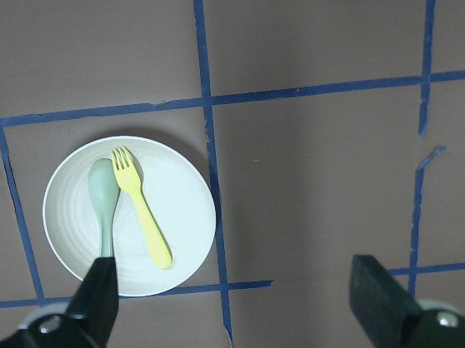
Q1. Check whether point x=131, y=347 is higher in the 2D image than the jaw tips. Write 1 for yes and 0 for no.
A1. 0

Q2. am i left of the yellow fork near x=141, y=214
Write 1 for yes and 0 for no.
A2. 0

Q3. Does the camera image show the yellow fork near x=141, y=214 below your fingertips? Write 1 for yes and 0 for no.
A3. 0

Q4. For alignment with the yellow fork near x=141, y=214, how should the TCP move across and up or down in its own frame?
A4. 9.4 centimetres left, then 7.4 centimetres down

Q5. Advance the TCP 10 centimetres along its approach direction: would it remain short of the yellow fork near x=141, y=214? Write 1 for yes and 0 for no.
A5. 1

